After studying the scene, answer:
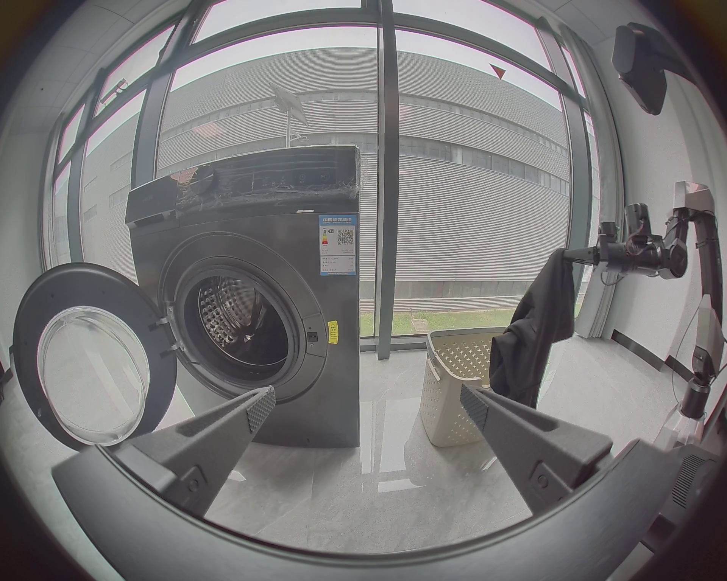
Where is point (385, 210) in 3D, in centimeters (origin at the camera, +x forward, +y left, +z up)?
(81.5, -9.7, 34.8)

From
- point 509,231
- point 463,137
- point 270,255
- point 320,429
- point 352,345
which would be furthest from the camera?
point 509,231

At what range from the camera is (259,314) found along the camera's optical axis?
55.7 centimetres

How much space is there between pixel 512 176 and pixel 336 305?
1290 mm

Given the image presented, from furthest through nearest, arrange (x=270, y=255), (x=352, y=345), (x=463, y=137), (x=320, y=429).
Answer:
(x=463, y=137) → (x=320, y=429) → (x=352, y=345) → (x=270, y=255)

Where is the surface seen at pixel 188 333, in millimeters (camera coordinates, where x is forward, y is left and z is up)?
(394, 445, -110)

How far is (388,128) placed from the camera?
0.699 metres

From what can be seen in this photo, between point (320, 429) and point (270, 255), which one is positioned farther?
point (320, 429)

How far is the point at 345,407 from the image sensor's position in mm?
477

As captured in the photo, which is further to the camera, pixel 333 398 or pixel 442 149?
pixel 442 149

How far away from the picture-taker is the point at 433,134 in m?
0.809

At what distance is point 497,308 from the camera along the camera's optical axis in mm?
1176

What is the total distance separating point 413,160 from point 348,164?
29.50 inches

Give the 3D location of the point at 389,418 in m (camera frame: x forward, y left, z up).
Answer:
(0.683, -0.104, -0.505)

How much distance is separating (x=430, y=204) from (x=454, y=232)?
20.3 cm

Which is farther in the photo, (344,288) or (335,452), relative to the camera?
(335,452)

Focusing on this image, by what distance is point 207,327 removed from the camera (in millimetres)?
476

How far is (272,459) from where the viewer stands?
48.8cm

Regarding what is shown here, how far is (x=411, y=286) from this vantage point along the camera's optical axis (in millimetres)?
1077

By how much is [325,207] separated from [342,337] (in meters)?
0.259

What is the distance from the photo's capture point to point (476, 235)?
1.003 m

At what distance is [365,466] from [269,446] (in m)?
0.340

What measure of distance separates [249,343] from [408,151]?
1.069 m
